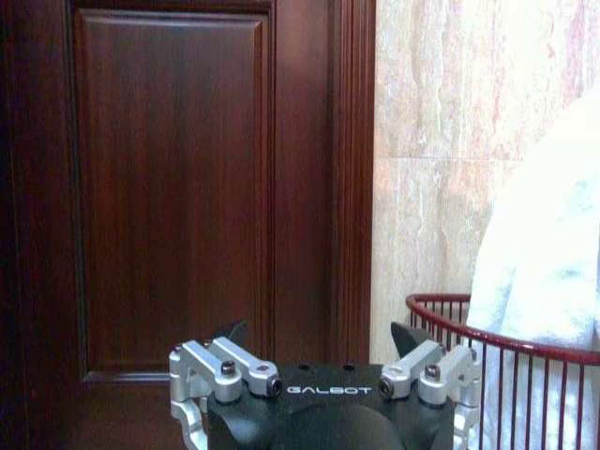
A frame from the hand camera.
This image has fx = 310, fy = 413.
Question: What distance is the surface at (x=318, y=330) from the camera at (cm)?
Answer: About 70.2cm.

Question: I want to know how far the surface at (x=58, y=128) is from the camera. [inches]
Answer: 25.6in.

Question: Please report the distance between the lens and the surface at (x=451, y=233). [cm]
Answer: I'd estimate 60.0cm.

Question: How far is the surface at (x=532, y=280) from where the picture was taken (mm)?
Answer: I'd say 407mm.

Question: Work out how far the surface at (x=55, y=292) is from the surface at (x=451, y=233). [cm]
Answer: Straight line: 84.9cm.

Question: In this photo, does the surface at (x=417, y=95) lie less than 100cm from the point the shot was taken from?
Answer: Yep.

